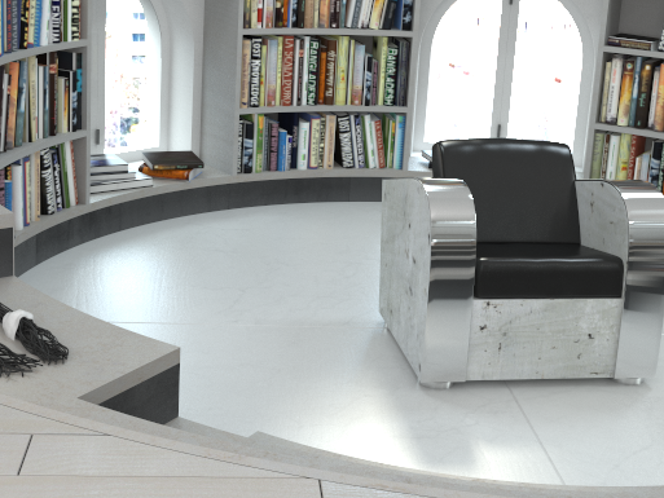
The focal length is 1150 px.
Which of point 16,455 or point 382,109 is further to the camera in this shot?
point 382,109

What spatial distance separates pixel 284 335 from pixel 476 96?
27.5 meters

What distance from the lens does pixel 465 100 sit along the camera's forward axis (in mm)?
30951

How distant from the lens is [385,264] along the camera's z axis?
425cm

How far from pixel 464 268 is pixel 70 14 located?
2087mm

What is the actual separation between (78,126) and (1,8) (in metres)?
0.83

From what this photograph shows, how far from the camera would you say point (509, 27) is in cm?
620

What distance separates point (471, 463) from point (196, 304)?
1.48 metres

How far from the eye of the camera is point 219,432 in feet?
8.67

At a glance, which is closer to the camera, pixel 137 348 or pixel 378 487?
pixel 378 487

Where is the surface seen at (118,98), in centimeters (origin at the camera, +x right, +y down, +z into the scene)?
(-490, -344, 2609)

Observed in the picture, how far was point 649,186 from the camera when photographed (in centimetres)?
387

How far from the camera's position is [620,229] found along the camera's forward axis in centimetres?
381

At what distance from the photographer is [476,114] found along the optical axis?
102 feet

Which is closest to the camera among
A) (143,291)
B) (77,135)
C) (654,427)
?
(654,427)

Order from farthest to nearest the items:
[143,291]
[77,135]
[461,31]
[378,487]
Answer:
[461,31], [77,135], [143,291], [378,487]

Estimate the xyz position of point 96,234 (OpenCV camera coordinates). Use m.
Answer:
(-1.05, -0.06, 5.13)

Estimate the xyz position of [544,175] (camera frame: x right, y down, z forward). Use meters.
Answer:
(0.77, -0.27, 4.18)

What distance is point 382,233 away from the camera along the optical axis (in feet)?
14.1

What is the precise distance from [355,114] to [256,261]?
1.31 m

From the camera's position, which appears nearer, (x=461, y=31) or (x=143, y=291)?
(x=143, y=291)

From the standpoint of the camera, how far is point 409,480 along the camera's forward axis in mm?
2126

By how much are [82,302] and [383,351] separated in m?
1.18
